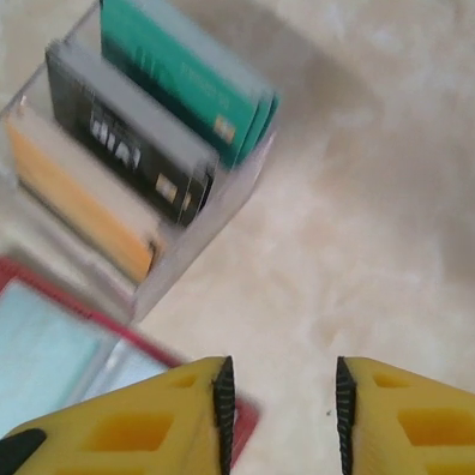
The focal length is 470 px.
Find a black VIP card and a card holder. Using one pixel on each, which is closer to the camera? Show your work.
Black VIP card: at (143, 143), depth ≈ 20.3 cm
Card holder: at (23, 352), depth ≈ 22.9 cm
Compare the depths: 20.3 < 22.9
Closer to the camera: black VIP card
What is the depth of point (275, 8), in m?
0.289
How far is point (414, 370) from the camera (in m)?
0.251
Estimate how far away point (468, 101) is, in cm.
28.6
